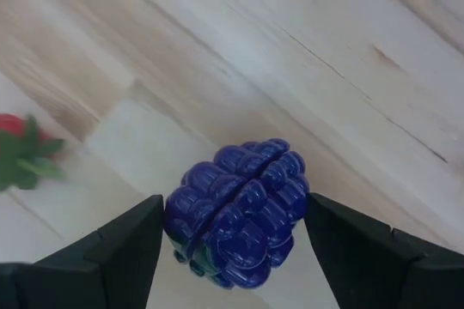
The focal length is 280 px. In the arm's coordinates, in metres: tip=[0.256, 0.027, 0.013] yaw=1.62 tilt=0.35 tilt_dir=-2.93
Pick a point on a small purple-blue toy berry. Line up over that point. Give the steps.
Small purple-blue toy berry: at (236, 207)
Going straight down, the gripper lands at: (235, 203)
Offset right in the picture ≈ -0.001 m
Offset up in the picture ≈ 0.001 m
Picture right, in the arm's axes = (cos(yaw), sin(yaw)) = (cos(1.62), sin(1.62)) = (-0.049, 0.999)
Picture up, in the arm's axes = (-sin(yaw), cos(yaw)) = (-0.999, -0.049)
Move = offset right × picture right + offset up × picture up = -0.001 × (-0.049, 0.999) + 0.001 × (-0.999, -0.049) = (-0.001, -0.001) m
Target = tip + move = (0.256, 0.027) + (-0.001, -0.001) = (0.255, 0.026) m
Distance to move = √((-0.001)² + (-0.001)²) = 0.001 m
Lined up before moving (within 0.02 m)? 0.001 < 0.02, so yes
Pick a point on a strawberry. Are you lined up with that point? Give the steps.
Strawberry: at (9, 148)
Going straight down, the gripper lands at: (235, 203)
Offset right in the picture ≈ -0.093 m
Offset up in the picture ≈ 0.021 m
Picture right, in the arm's axes = (cos(yaw), sin(yaw)) = (cos(1.62), sin(1.62)) = (-0.049, 0.999)
Picture up, in the arm's axes = (-sin(yaw), cos(yaw)) = (-0.999, -0.049)
Move = offset right × picture right + offset up × picture up = -0.093 × (-0.049, 0.999) + 0.021 × (-0.999, -0.049) = (-0.016, -0.094) m
Target = tip + move = (0.256, 0.027) + (-0.016, -0.094) = (0.240, -0.067) m
Distance to move = √((-0.016)² + (-0.094)²) = 0.095 m
Lined up (within 0.02 m)? 0.095 ≥ 0.02, so no
